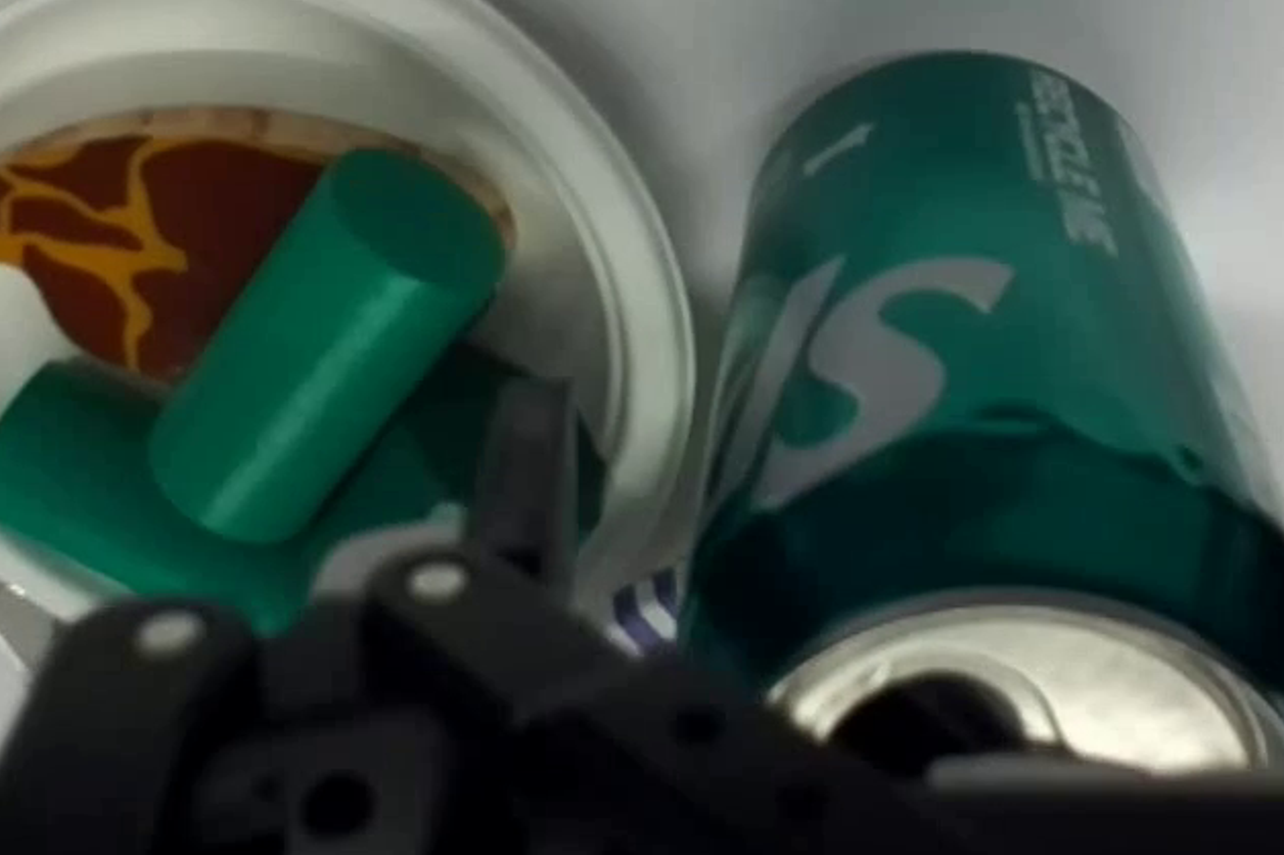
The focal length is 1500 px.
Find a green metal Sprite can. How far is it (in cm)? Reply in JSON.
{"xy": [998, 555], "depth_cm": 12.9}
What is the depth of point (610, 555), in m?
0.254
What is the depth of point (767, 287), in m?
0.188
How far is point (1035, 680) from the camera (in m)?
0.129
